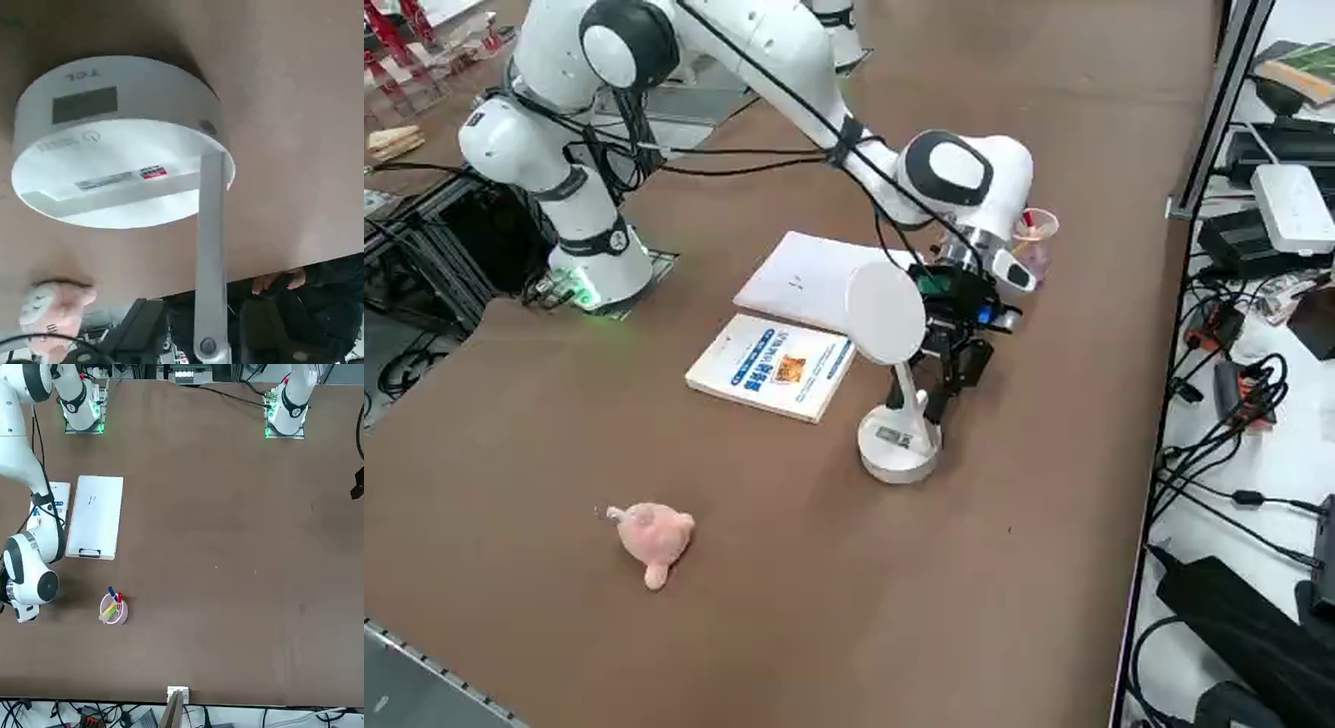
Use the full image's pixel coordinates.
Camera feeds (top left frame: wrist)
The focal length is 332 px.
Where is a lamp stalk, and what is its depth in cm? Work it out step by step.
Location: (212, 256)
Edges: (195, 282), (226, 280)
Apparent span = sqrt((226 - 195)^2 + (282 - 280)^2) = 31 px
Physical span ≈ 1.3 cm
Depth = focal length * physical span / apparent span = 332 * 1.3 / 31 = 13.9 cm
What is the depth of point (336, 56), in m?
0.17
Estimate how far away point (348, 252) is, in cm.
62.3
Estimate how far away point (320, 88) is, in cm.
19.4
